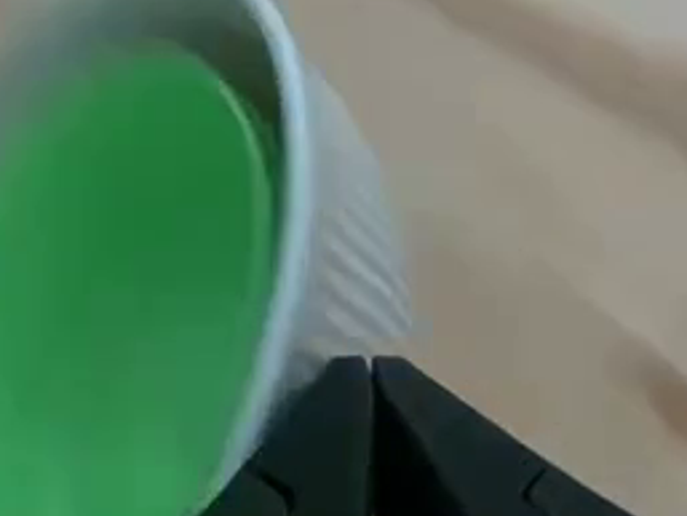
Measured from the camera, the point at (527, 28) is 207 mm away.
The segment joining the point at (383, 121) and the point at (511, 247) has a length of 50 mm.
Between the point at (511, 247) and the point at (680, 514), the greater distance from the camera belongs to the point at (511, 247).
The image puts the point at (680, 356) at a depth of 164 mm.
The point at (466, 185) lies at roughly 199 mm from the camera.
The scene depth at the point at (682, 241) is 171 mm.
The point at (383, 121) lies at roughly 218 mm from the camera.
